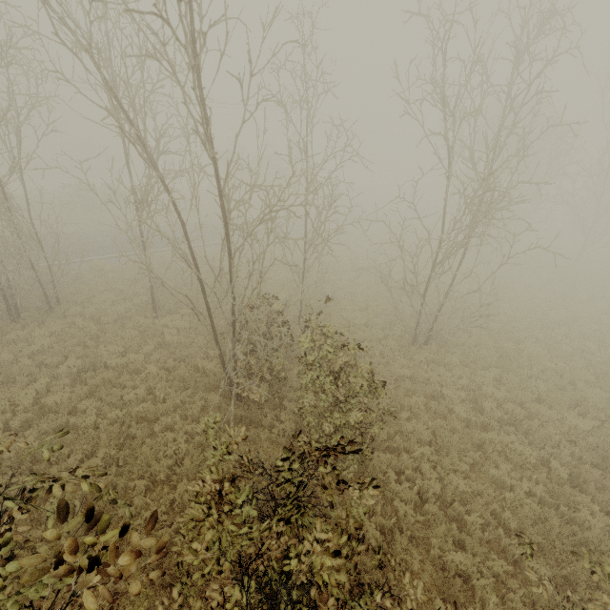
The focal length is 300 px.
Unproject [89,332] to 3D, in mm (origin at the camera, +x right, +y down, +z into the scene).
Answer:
(-8438, 1062, 11922)

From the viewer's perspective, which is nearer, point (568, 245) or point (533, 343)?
point (533, 343)

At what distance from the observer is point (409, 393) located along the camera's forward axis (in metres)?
9.90

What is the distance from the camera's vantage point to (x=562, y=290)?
65.3ft

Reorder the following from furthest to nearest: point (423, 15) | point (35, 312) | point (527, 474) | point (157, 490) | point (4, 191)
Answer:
1. point (35, 312)
2. point (4, 191)
3. point (423, 15)
4. point (527, 474)
5. point (157, 490)

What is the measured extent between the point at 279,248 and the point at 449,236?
15.7 metres

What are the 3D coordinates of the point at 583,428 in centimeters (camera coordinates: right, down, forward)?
(826, 365, 903)

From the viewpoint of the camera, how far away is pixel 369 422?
22.3ft

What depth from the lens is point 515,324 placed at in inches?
593

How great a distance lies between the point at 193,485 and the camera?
6715mm

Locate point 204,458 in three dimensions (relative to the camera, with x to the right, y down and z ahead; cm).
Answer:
(-248, 379, 751)

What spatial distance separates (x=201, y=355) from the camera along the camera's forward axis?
438 inches

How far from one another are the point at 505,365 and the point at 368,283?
845 centimetres

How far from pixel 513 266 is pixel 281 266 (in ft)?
59.0

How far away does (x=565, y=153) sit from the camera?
2162 cm

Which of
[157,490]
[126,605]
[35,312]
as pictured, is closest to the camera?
[126,605]

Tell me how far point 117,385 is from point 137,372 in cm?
88

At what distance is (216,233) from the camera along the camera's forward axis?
25.5 meters

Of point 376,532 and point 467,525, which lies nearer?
point 376,532

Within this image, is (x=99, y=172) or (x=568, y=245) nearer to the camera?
(x=568, y=245)

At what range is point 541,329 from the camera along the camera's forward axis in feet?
49.3
